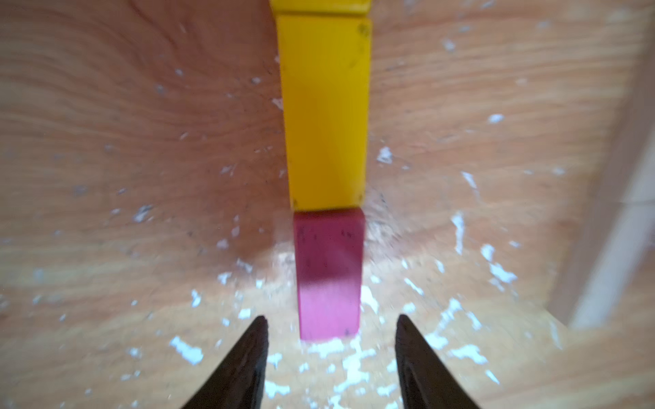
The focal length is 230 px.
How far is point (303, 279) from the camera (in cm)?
9.6
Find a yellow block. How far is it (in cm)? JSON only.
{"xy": [326, 112], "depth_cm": 8.0}
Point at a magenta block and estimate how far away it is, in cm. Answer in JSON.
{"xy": [327, 272], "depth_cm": 9.7}
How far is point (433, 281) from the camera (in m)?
0.13
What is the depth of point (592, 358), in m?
0.18
